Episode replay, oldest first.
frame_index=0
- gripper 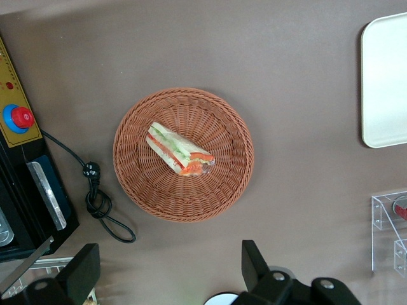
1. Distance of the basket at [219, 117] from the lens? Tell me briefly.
The basket at [219, 117] is at a depth of 0.524 m.
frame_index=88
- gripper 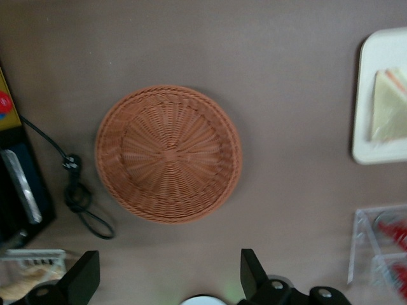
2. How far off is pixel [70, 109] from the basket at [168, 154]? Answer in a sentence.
The straight-line distance between the basket at [168, 154] and pixel [70, 109] is 0.229 m.
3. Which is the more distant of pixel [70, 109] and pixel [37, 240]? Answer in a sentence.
Of pixel [70, 109] and pixel [37, 240], the more remote from the camera is pixel [37, 240].
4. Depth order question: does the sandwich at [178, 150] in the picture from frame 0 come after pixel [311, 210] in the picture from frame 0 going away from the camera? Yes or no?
no
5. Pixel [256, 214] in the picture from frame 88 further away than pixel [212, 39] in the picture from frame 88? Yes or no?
yes
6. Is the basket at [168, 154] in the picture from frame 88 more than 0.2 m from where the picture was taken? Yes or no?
yes
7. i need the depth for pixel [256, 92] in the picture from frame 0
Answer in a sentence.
The camera is separated from pixel [256, 92] in the picture from frame 0 by 0.529 m.
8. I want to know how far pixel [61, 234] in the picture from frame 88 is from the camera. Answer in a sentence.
The depth of pixel [61, 234] in the picture from frame 88 is 0.611 m.
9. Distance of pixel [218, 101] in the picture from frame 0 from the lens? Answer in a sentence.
The depth of pixel [218, 101] in the picture from frame 0 is 0.486 m.
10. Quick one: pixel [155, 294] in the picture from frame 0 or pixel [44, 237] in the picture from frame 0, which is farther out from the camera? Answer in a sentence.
Of pixel [44, 237] in the picture from frame 0 and pixel [155, 294] in the picture from frame 0, the one sitting further away is pixel [155, 294] in the picture from frame 0.
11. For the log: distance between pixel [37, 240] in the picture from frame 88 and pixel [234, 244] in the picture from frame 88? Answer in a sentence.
Pixel [37, 240] in the picture from frame 88 and pixel [234, 244] in the picture from frame 88 are 0.495 m apart.
